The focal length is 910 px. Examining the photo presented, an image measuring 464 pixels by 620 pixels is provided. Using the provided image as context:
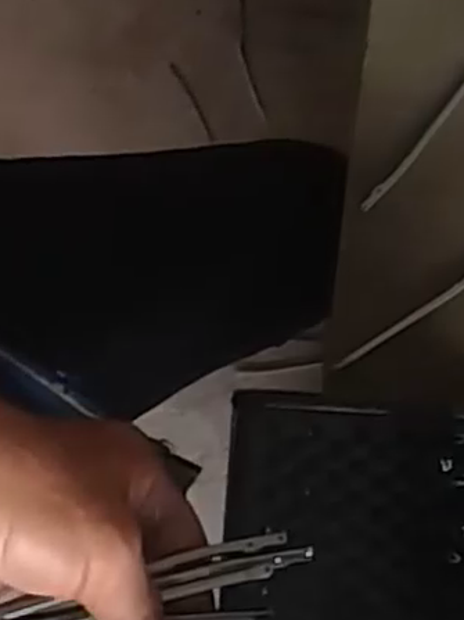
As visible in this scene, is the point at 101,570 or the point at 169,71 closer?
the point at 101,570

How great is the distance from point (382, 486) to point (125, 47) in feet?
2.577

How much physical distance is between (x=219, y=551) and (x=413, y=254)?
199 millimetres

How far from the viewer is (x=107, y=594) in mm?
283

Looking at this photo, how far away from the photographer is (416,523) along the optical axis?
0.351 meters

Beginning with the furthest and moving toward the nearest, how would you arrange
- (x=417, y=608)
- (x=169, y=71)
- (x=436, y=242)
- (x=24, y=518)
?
(x=169, y=71) → (x=436, y=242) → (x=417, y=608) → (x=24, y=518)

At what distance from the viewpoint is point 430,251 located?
18.07 inches

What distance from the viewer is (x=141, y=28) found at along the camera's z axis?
1.027 m

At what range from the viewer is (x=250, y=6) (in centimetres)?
104.6

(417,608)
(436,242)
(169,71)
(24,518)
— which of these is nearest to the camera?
(24,518)

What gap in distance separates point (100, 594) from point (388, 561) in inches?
4.78

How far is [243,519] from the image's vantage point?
35.1cm

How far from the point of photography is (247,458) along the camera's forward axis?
0.356m

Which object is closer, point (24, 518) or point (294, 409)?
point (24, 518)

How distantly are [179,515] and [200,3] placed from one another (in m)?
0.834

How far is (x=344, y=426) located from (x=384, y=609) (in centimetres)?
7.0

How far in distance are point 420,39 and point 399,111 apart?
0.147ft

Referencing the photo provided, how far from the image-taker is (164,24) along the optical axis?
1.030 m

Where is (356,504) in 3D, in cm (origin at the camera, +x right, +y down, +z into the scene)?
(4.9, 7.5, 35.4)

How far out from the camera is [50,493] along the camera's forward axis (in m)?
0.269

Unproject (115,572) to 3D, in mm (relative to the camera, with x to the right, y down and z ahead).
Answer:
(-35, 79, 281)

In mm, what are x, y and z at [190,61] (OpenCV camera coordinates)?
(-47, -282, 1027)

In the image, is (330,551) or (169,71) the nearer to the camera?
(330,551)
